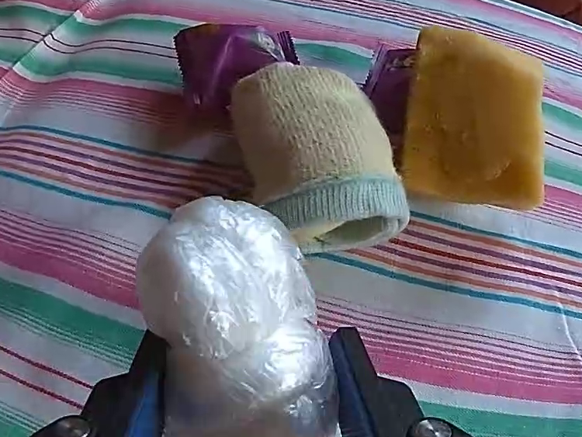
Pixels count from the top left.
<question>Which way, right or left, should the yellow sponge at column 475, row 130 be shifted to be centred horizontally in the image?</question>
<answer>Left.</answer>
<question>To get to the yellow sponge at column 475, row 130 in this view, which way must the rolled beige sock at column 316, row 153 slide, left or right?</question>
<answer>Right.</answer>
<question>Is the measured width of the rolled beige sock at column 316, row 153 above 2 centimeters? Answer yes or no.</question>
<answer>Yes.</answer>
